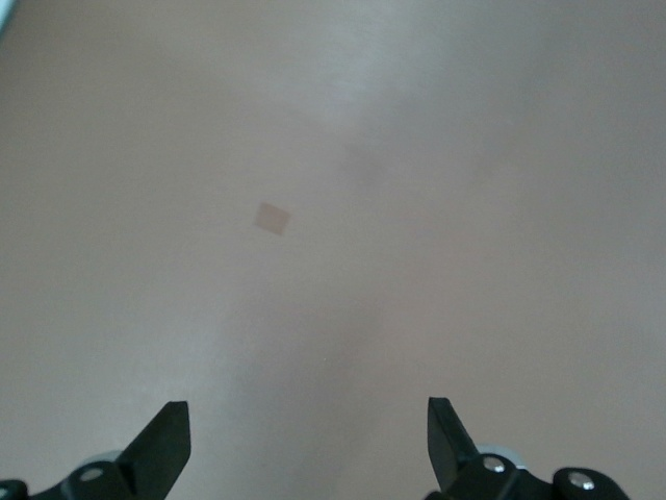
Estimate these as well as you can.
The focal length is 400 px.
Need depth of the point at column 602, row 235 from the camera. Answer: 40.1cm
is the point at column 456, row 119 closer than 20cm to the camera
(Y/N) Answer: N
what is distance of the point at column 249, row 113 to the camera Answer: 37.1cm
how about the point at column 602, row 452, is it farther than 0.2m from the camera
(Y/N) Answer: Y
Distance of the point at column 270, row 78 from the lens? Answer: 36.8cm
